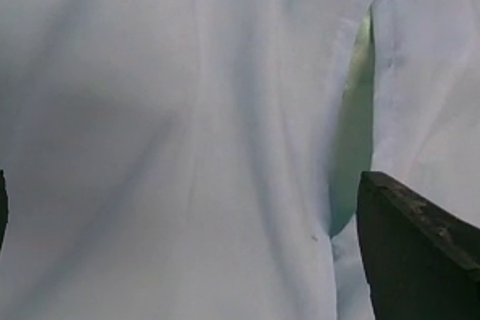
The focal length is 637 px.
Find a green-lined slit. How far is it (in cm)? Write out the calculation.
Position in the image: (351, 107)
Edge pixels: (339, 232), (373, 25)
Span in pixels = sqrt((373 - 339)^2 + (232 - 25)^2) = 210 px
Real span ≈ 10.7 cm
Distance from the camera = focal length * real span / span in pixels = 637 * 10.7 / 210 = 32.5 cm
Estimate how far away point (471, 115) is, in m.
0.337
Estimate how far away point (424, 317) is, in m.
0.103
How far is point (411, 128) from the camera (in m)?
0.326
